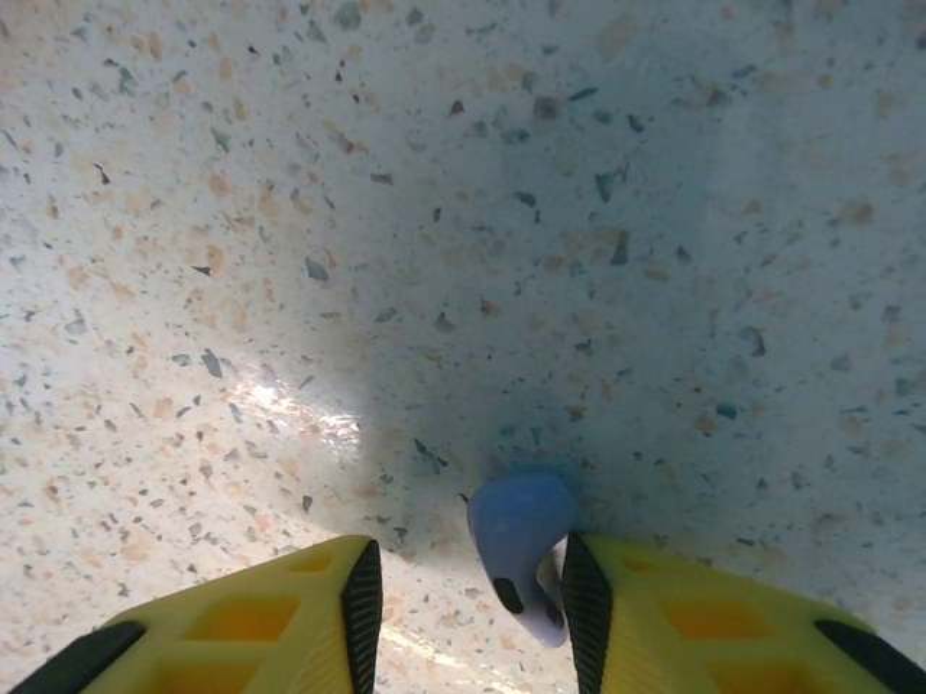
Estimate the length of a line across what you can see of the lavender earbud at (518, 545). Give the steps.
Real span ≈ 2.2 cm
Edge pixels: (512, 614), (525, 473)
Span in pixels = √((525 − 512)² + (614 − 473)²) = 142 px
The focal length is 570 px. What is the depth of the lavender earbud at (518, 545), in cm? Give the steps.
Distance = focal length × real span / span in pixels = 570 × 2.2 / 142 = 8.8 cm
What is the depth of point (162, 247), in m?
0.092
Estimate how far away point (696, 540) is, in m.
0.087
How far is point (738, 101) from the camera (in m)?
0.068
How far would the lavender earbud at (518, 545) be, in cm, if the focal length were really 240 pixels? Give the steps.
Distance = focal length × real span / span in pixels = 240 × 2.2 / 142 = 3.7 cm
